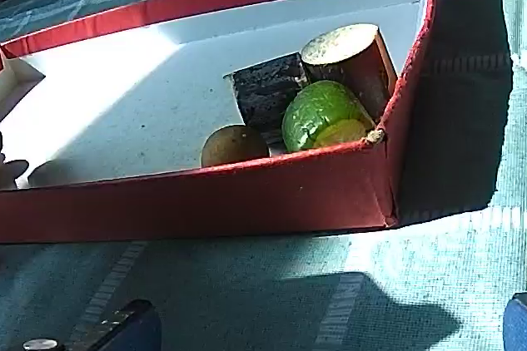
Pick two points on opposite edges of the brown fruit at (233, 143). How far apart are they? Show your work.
Actual span ≈ 2.4 cm
Edges: (202, 149), (263, 139)
Apparent span = sqrt((263 - 202)^2 + (149 - 139)^2) = 62 px
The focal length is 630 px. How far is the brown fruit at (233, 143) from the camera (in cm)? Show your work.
Depth = focal length * actual span / apparent span = 630 * 2.4 / 62 = 24.4 cm
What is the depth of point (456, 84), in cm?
26.7
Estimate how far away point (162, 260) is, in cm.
22.2
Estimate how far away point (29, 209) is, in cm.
23.3
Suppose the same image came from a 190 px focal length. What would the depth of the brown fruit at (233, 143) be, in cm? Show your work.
Depth = focal length * actual span / apparent span = 190 * 2.4 / 62 = 7.4 cm
